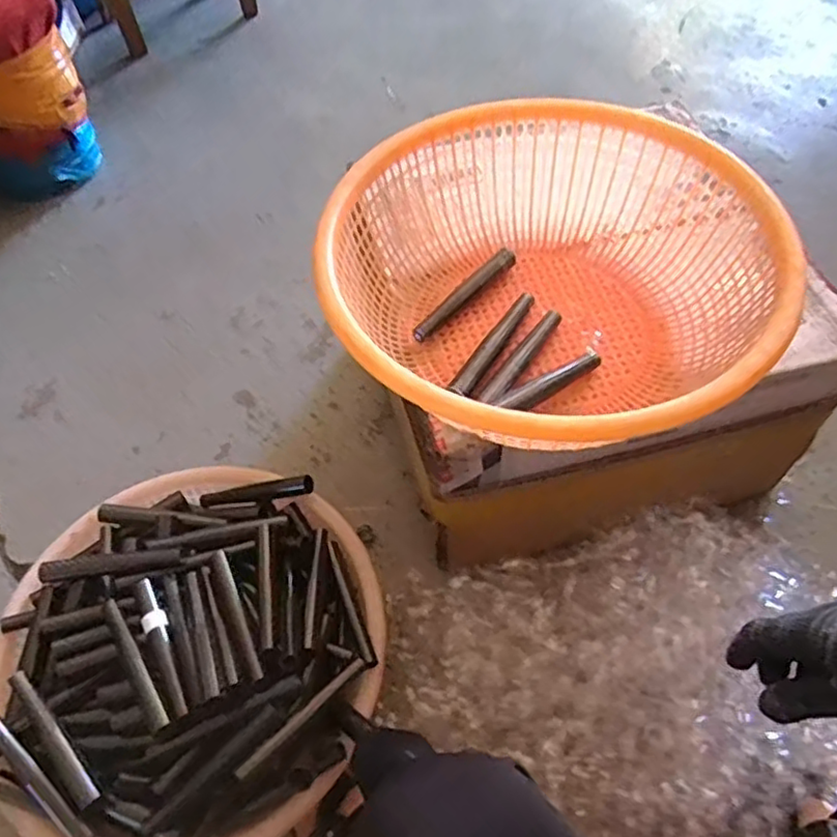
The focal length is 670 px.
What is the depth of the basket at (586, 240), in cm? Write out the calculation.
Endpoints: (312, 274), (806, 274)
Real size ≈ 47.2 cm
Apparent size = 806 - 312 = 494 px
Distance = focal length * real size / apparent size = 670 * 47.2 / 494 = 64.0 cm
